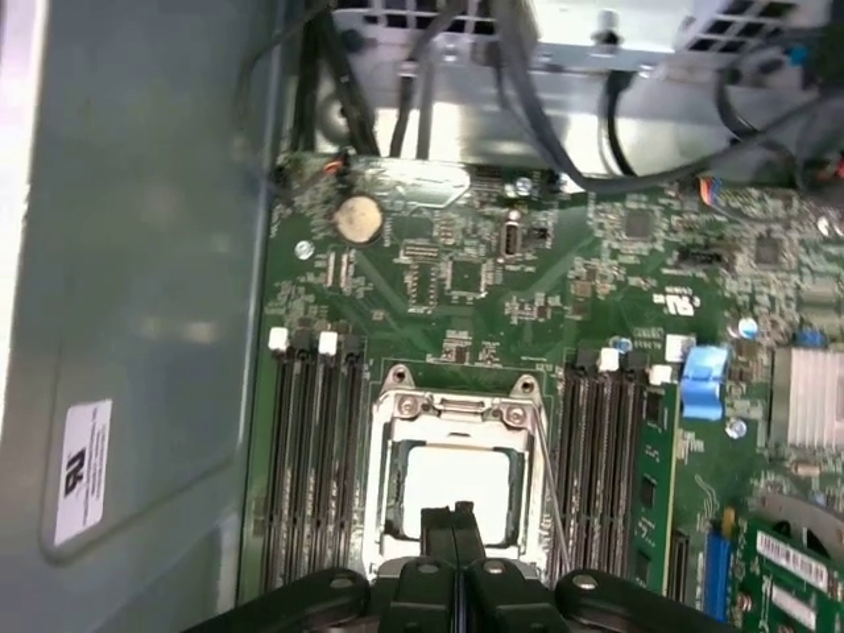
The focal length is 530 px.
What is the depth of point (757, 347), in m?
0.224
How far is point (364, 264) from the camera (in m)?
0.231
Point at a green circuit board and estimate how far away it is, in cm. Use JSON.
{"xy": [491, 276], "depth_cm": 23.0}
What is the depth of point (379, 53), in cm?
25.1
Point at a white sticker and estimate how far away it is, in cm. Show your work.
Pixel: (86, 422)
Opposite edges: (77, 535), (89, 404)
Apparent size = sqrt((89 - 77)**2 + (535 - 404)**2) = 132 px
True size ~ 3.0 cm
Depth = focal length * true size / apparent size = 530 * 3.0 / 132 = 12.0 cm
